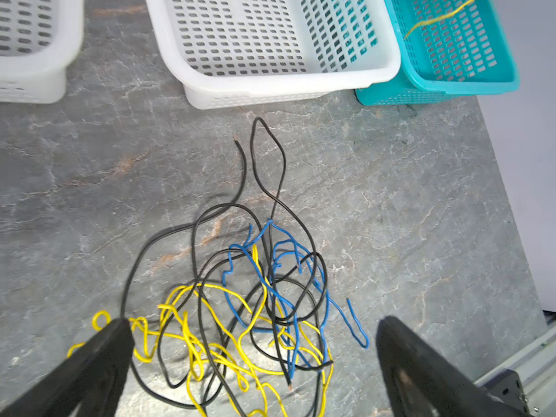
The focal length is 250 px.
the white basket seen at (x=256, y=35) forward separation from fingertips along the tool axis (inches): 13.1
the white basket seen at (x=256, y=35) sideways distance from gripper (inches): right by 0.6
